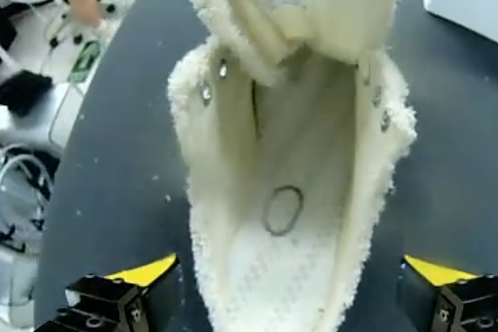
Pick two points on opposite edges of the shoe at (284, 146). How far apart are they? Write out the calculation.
Actual span ≈ 8.9 cm
Opposite edges: (182, 157), (416, 133)
Span in the image = √((416 - 182)² + (157 - 133)²) = 235 px
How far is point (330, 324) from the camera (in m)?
0.122
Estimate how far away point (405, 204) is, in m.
0.197
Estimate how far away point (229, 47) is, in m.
0.122
